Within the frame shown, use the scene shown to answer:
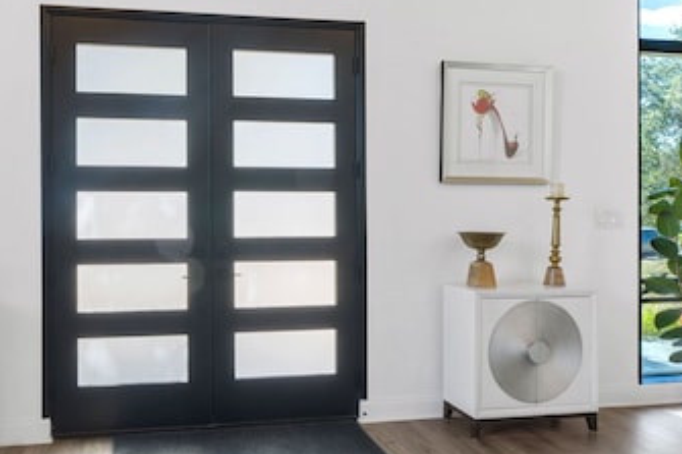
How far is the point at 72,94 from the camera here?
2748 mm

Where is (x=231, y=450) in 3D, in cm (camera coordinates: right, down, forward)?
(-58, 115, 281)

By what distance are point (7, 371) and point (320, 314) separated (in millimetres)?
1764

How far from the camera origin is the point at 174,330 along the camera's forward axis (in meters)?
2.98

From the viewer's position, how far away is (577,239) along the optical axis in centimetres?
387

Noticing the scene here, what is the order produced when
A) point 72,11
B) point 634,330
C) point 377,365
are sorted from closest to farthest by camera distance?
point 72,11, point 377,365, point 634,330

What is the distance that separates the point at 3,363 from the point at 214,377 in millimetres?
1148

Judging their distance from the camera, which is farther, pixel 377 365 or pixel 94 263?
pixel 377 365

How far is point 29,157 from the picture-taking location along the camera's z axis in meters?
2.65

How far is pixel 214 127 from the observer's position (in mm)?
3036

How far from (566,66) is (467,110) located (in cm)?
77

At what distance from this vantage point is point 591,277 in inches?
154

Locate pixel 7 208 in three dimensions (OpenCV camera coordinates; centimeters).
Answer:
(-176, -9, 262)

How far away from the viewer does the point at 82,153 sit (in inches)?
110

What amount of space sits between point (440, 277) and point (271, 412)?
1.28 metres

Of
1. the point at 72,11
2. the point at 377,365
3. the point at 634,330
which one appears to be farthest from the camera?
the point at 634,330

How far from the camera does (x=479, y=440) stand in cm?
320

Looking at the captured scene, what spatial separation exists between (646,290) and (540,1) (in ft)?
6.32

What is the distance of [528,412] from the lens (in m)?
3.28

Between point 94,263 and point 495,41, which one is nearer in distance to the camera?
point 94,263

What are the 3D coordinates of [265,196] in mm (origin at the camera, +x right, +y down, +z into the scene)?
(-453, -178, 3175)

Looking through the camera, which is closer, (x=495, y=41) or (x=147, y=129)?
(x=147, y=129)

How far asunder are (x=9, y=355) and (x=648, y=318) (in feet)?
13.3
